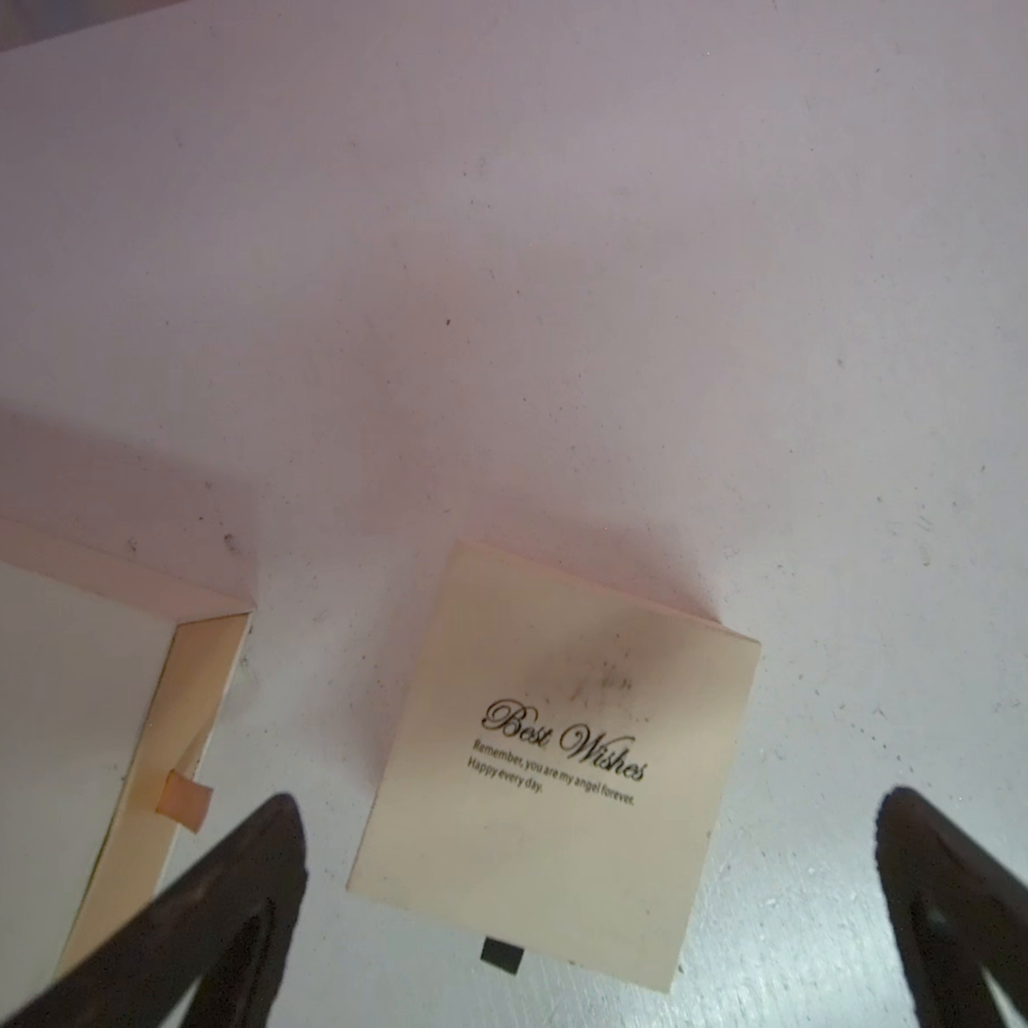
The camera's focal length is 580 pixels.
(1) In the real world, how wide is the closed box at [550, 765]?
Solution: 7.8 cm
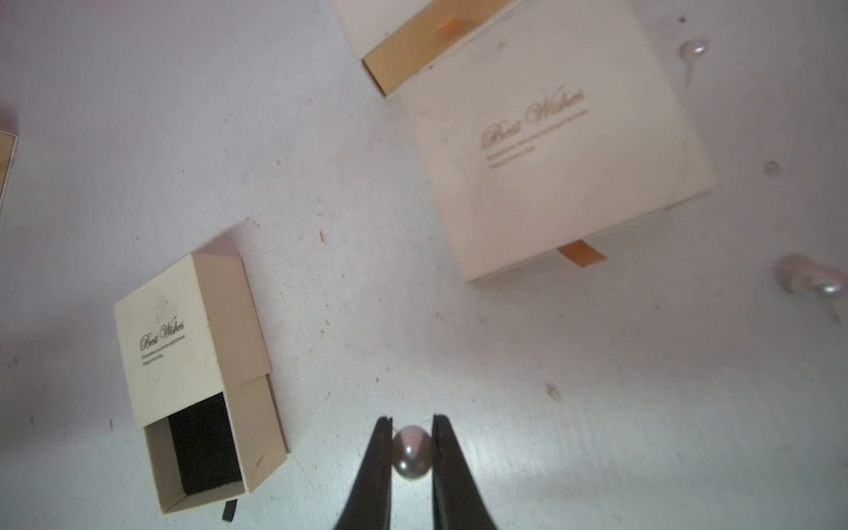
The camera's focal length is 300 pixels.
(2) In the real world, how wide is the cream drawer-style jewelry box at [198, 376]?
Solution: 9.1 cm
